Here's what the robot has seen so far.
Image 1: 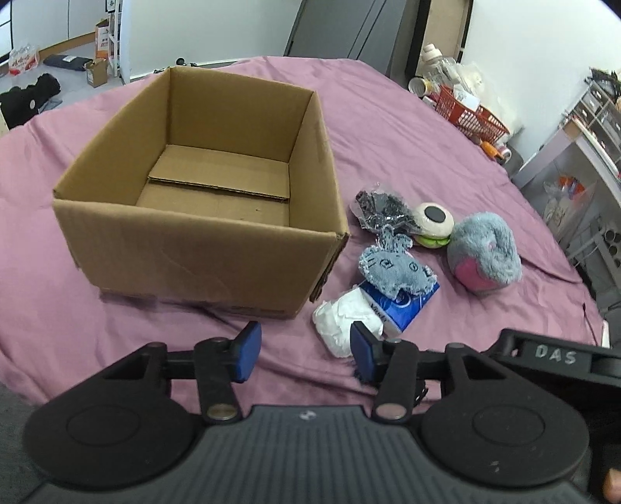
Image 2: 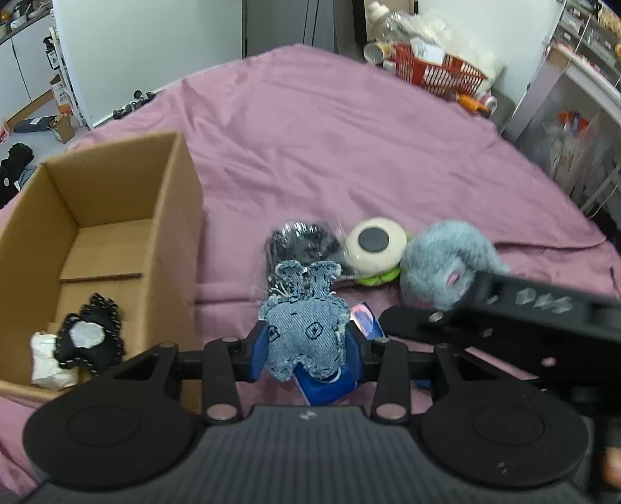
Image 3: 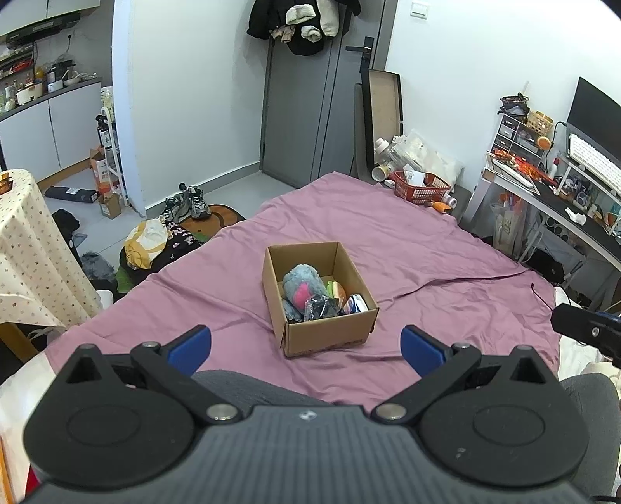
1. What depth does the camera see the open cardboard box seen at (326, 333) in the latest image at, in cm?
43.3
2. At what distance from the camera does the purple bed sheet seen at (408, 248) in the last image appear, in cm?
71.6
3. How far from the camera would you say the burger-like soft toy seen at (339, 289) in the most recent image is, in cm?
53.0
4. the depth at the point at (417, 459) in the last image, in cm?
4.3
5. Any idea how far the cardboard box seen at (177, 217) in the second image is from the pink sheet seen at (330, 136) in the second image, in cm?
23.0
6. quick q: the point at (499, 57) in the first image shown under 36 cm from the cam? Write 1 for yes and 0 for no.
0
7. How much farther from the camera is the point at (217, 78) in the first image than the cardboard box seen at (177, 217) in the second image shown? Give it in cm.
4.9
